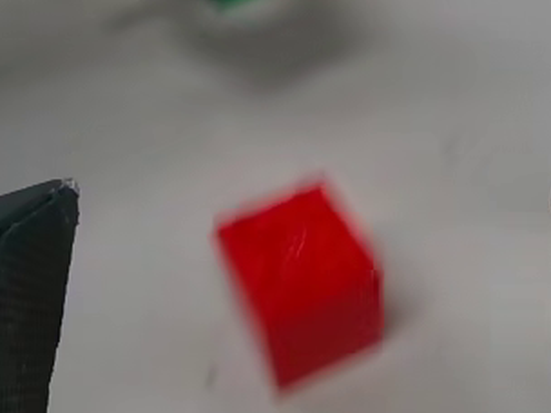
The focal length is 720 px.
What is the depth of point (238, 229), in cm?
16.9
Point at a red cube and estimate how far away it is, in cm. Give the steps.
Location: (307, 279)
Edges: (275, 204), (341, 359)
Span in pixels = √((341 − 275)² + (359 − 204)²) = 168 px
Actual span ≈ 4.0 cm
Distance from the camera = focal length × actual span ÷ span in pixels = 720 × 4.0 ÷ 168 = 17.1 cm
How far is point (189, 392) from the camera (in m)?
0.179
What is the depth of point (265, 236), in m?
0.167
